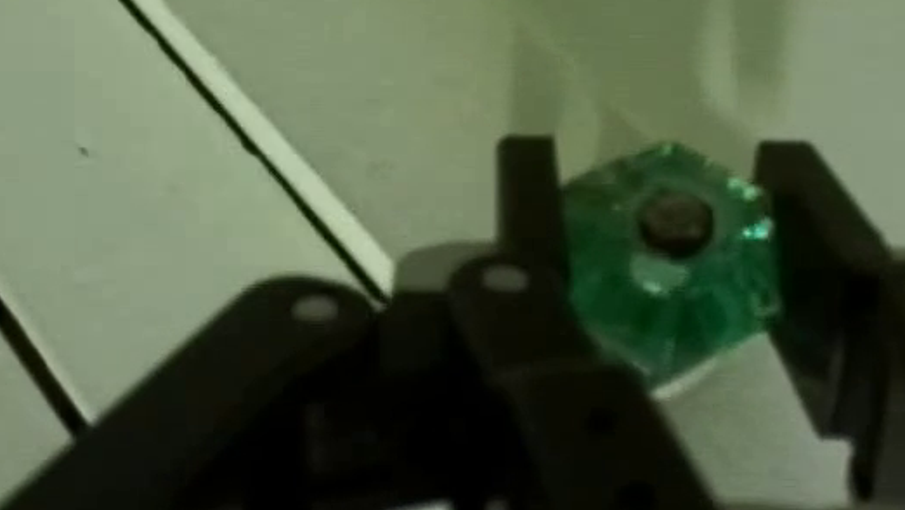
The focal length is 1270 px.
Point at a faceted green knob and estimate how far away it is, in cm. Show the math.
Location: (666, 285)
Edges: (625, 156), (716, 357)
Size in the image = √((716 − 625)² + (357 − 156)²) = 221 px
Actual size ≈ 2.7 cm
Distance = focal length × actual size / size in the image = 1270 × 2.7 / 221 = 15.5 cm
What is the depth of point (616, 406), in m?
0.099
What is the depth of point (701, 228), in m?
0.154
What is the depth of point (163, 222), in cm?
20.8
